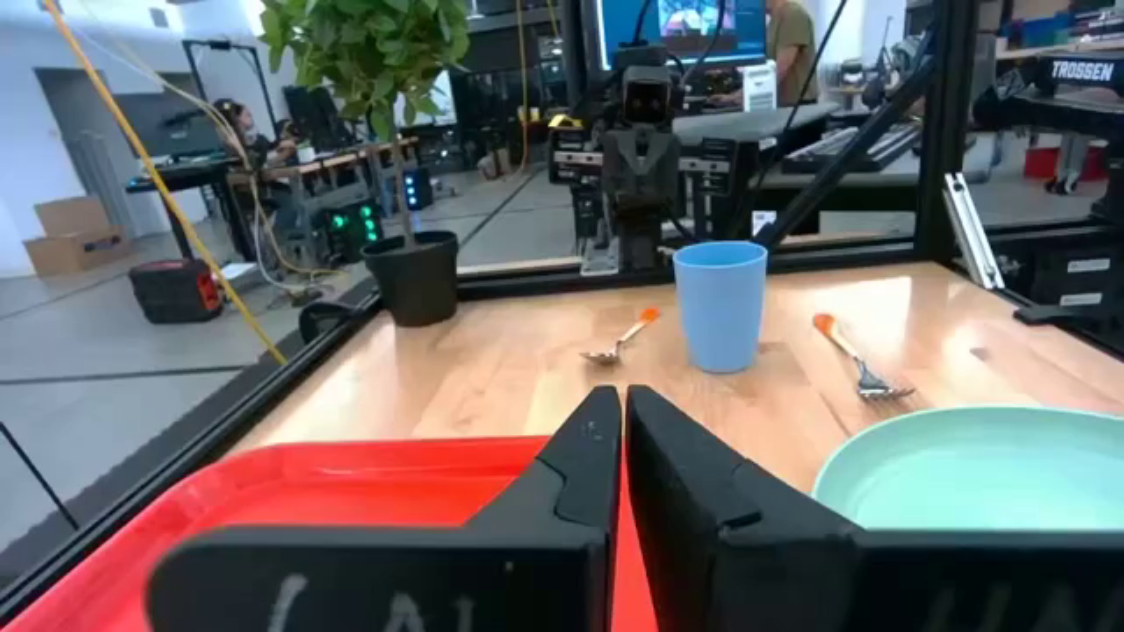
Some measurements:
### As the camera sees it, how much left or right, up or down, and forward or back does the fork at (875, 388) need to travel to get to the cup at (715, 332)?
Left 11.3 cm / up 4.3 cm / forward 4.8 cm.

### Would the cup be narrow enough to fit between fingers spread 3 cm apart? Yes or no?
No.

